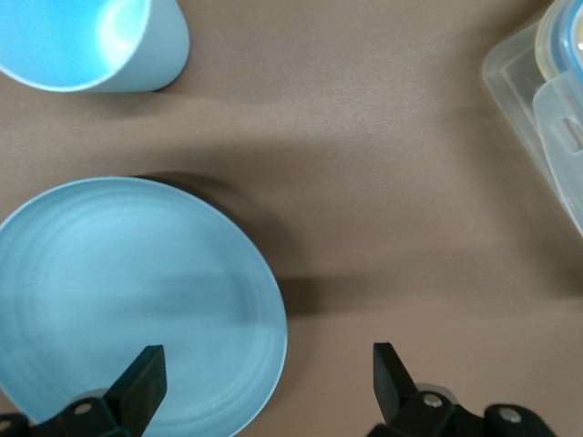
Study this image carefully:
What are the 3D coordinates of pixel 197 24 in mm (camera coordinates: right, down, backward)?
(-57, -116, -208)

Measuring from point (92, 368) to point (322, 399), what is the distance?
17.1cm

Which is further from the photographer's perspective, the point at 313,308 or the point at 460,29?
the point at 313,308

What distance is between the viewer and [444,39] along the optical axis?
0.675ft

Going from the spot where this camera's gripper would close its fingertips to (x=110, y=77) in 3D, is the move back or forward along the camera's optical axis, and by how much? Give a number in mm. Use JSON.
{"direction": "back", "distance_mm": 21}

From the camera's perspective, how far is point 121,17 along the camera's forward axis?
0.687 ft

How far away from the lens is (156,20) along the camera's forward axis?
0.481 feet

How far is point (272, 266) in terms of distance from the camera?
239mm

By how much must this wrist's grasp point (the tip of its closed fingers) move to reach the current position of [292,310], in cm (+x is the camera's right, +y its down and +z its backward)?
(1.0, 0.4, -8.2)

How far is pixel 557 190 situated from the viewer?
0.722 ft

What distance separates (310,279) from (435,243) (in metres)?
0.087

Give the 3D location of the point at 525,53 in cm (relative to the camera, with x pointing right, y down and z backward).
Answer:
(13.5, -9.7, -20.3)

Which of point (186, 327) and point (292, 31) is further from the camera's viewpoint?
point (186, 327)

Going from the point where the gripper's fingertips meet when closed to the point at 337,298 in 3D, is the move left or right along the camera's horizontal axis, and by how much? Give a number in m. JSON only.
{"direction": "right", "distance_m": 0.041}

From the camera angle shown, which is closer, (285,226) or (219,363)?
(285,226)

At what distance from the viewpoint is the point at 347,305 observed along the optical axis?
244 millimetres

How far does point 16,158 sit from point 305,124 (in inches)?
7.43

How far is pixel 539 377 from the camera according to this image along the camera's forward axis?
0.252 meters

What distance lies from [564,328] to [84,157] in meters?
0.344

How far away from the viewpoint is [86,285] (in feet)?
0.799

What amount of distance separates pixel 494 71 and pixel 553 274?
0.140 m

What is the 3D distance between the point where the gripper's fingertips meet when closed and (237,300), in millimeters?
84

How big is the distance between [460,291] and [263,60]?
198mm

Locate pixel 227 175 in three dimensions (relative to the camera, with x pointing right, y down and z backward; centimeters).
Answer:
(-4.3, -2.9, -22.7)

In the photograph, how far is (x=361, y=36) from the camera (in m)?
0.207
